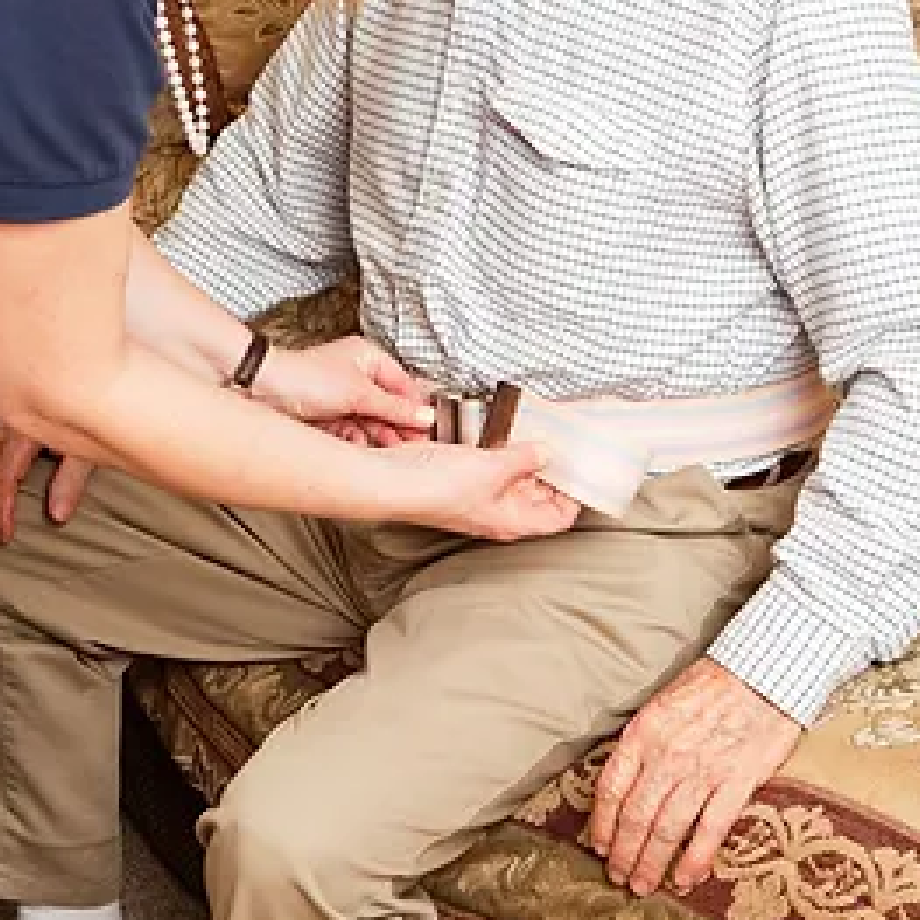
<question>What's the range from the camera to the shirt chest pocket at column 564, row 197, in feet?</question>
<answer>It's about 8 feet away.</answer>
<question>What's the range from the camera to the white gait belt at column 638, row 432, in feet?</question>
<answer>It's about 8 feet away.</answer>
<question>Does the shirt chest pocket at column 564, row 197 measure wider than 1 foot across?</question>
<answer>Nope</answer>
